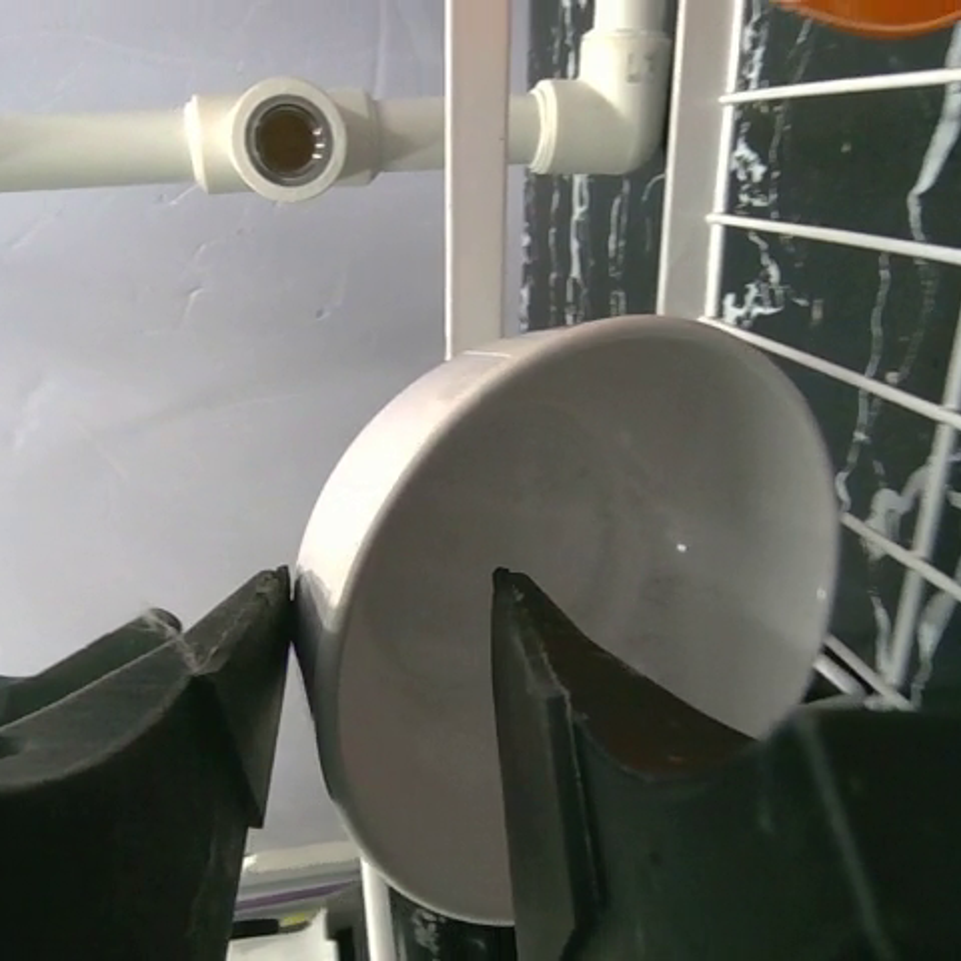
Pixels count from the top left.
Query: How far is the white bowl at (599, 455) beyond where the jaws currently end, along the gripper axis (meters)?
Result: 0.037 meters
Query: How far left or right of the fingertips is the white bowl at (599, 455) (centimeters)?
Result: right by 4.2 centimeters
